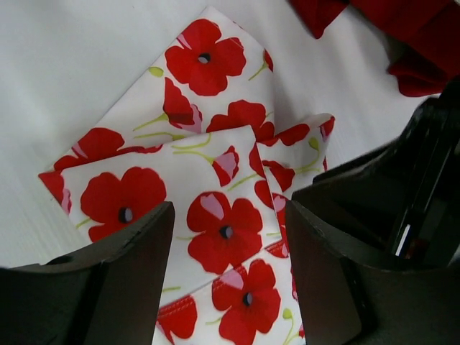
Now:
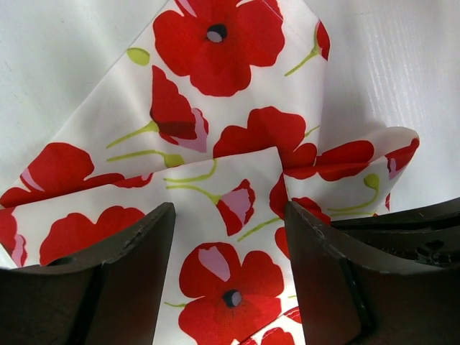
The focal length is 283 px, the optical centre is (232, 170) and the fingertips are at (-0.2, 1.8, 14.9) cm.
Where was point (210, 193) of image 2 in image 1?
[207, 156]
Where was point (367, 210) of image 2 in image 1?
[315, 167]
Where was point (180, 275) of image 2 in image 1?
[187, 216]
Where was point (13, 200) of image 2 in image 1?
[64, 164]
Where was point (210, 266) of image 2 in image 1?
[209, 208]
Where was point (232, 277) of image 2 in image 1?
[225, 217]
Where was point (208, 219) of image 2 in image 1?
[206, 174]
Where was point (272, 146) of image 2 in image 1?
[247, 124]
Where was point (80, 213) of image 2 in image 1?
[110, 172]
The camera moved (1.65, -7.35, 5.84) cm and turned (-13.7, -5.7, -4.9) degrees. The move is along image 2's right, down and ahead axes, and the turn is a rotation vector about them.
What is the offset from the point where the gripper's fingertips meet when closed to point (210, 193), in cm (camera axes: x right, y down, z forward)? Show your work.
Match in image 1: (207, 156)
Lens distortion: small
Without the rotation = (207, 156) rotated by (13.7, 5.7, 4.9) degrees = (239, 85)
Shift in y = 85 - 193 = -108 px
Pixels from centre = 85 - 170 = -85 px
Depth = (focal length × move down - pixels from centre × move ahead) / shift = (283 × (-7.35) - (-85) × 5.84) / (-108) = (-2080.05 - (-496.4)) / (-108) = -1583.65 / (-108) = 14.7 cm
Right of the camera = (x - centre x) × depth / focal length = (210 - 232) × 14.7 / 283 = -1.1 cm
Down from the camera = (y - centre y) × depth / focal length = (193 - 170) × 14.7 / 283 = 1.2 cm
From the fingertips = (right, down, depth) - fingertips = (-1.1, 1.2, 14.7) - (-0.2, 1.8, 14.9) = (-0.9, -0.6, -0.2) cm
Between the fingers? yes
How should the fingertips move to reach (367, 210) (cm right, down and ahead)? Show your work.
Match in image 1: (315, 167)
Lens distortion: small
Without the rotation = (315, 167) rotated by (13.7, 5.7, 4.9) degrees = (353, 105)
Shift in y = 105 - 210 = -105 px
Pixels from centre = 105 - 170 = -65 px
Depth = (focal length × move down - pixels from centre × move ahead) / shift = (283 × (-7.35) - (-65) × 5.84) / (-105) = (-2080.05 - (-379.6)) / (-105) = -1700.45 / (-105) = 16.2 cm
Right of the camera = (x - centre x) × depth / focal length = (367 - 232) × 16.2 / 283 = 7.7 cm
Down from the camera = (y - centre y) × depth / focal length = (210 - 170) × 16.2 / 283 = 2.3 cm
From the fingertips = (right, down, depth) - fingertips = (7.7, 2.3, 16.2) - (-0.2, 1.8, 14.9) = (7.9, 0.5, 1.3) cm
Between the fingers? no
